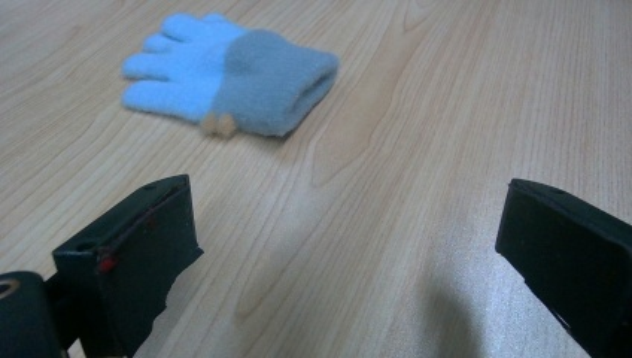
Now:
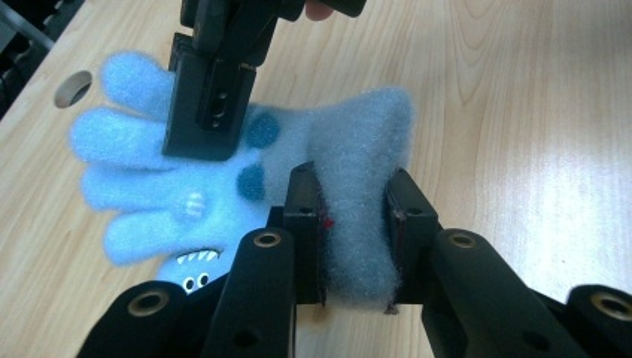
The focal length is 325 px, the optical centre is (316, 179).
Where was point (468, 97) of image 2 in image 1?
[410, 32]
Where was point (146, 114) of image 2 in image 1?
moved
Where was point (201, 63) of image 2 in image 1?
moved
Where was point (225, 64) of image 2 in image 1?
moved
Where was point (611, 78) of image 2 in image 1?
[544, 41]
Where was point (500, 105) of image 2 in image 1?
[437, 42]
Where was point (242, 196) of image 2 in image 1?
moved
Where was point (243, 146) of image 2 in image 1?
moved
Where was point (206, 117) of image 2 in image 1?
moved
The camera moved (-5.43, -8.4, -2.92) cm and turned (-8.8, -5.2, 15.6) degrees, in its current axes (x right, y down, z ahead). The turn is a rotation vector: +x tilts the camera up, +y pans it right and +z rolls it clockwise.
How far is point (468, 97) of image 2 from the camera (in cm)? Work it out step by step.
Match in image 1: (410, 32)
Lens distortion: small
With the camera's turn undone = (410, 32) rotated by (8.8, 5.2, -15.6) degrees = (397, -65)
Parallax in y = -65 - 97 = -162 px
Pixels from centre = -65 - 179 = -244 px
Depth = (focal length * move down - pixels from centre * move ahead) / parallax = (325 * (-8.4) - (-244) * (-2.92)) / (-162) = (-2730 - 712.48) / (-162) = -3442.48 / (-162) = 21.2 cm
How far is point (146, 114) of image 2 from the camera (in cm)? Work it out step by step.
Match in image 1: it moved, so can't triangulate
Depth by eye: about 11.7 cm
